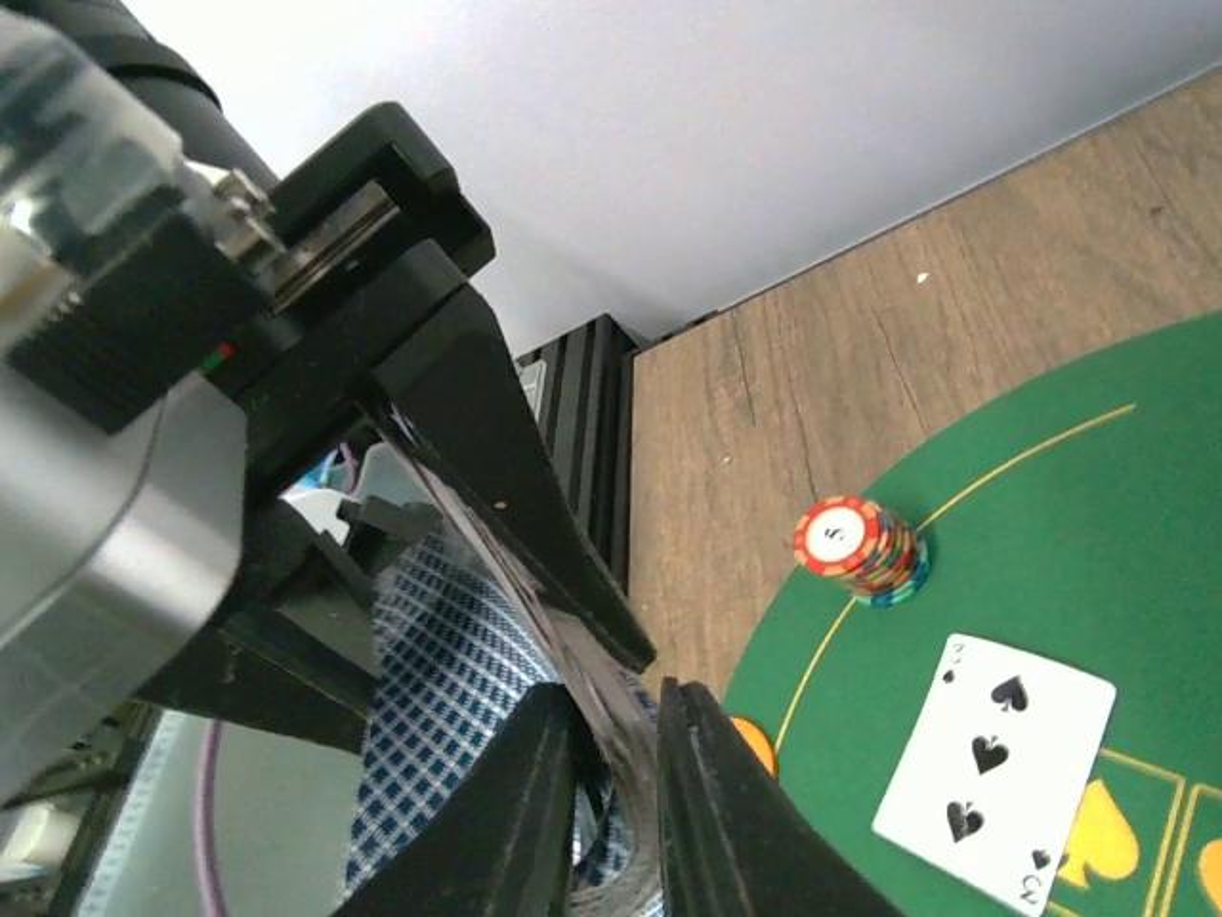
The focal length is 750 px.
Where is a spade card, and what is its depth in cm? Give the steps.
Location: (990, 778)
Edge pixels: (955, 876), (1031, 654)
Size in pixels = sqrt((1031 - 955)**2 + (876 - 654)**2) = 235 px
Actual size ~ 8.7 cm
Distance from the camera = focal length * actual size / size in pixels = 750 * 8.7 / 235 = 27.8 cm
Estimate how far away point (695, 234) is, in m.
0.566
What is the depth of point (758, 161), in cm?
51.8
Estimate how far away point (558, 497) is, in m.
0.125
